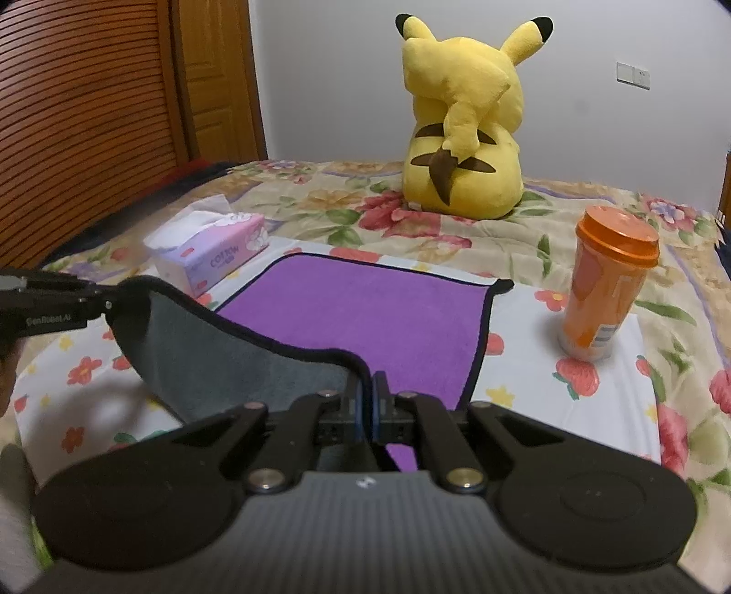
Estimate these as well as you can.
Comparing how far the surface at (213, 454) and the surface at (128, 328) are from the camera, the farther is the surface at (128, 328).
Between the surface at (492, 64) and the surface at (246, 115), the greater distance from the camera belongs to the surface at (246, 115).
The surface at (96, 271) lies at roughly 0.490 m from the camera.
Comparing the surface at (181, 505) and the surface at (555, 269), the smaller distance from the camera belongs to the surface at (181, 505).
